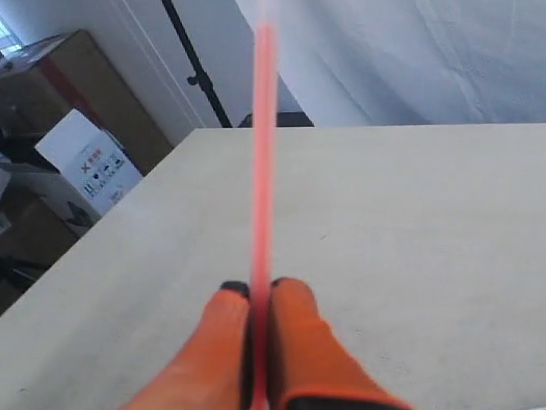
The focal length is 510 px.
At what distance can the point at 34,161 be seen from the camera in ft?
5.749

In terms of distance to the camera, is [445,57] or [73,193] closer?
[445,57]

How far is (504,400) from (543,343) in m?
0.060

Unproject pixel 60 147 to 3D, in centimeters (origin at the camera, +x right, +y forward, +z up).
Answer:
(-68.6, 164.5, 18.7)

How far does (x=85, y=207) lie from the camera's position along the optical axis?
1775mm

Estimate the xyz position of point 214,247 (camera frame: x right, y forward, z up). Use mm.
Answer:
(-86, 758, -62)

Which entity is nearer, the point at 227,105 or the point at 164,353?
the point at 164,353

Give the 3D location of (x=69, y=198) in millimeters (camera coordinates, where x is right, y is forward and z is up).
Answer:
(-714, 1789, 24)

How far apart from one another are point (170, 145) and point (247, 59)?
2.736ft

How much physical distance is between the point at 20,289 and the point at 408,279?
4.390 ft

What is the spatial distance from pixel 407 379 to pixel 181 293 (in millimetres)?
343

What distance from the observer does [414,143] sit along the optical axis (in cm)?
74.1

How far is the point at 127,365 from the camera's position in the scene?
64.4cm

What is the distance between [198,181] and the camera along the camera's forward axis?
0.940 m

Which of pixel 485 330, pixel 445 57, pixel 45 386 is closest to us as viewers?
pixel 485 330

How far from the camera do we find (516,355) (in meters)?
0.441

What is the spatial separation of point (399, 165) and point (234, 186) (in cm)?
28.7

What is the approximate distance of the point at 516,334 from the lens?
45.4cm

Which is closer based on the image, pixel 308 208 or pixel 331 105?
pixel 308 208

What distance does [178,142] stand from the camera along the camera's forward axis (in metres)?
2.091

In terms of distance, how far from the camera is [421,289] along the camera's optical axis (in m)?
0.535

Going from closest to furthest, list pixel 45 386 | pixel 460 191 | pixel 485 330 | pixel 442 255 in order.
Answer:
pixel 485 330
pixel 442 255
pixel 460 191
pixel 45 386

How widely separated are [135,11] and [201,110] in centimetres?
39.7
